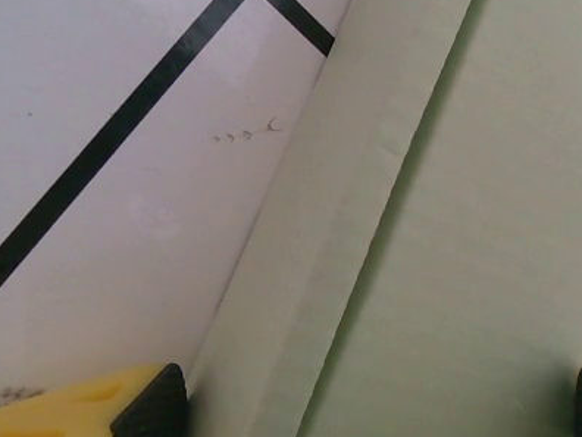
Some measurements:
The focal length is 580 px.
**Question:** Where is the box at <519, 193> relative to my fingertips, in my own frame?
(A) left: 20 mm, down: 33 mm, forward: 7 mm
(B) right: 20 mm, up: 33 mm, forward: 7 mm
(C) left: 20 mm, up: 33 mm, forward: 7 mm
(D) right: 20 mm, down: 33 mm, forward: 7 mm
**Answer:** (B) right: 20 mm, up: 33 mm, forward: 7 mm

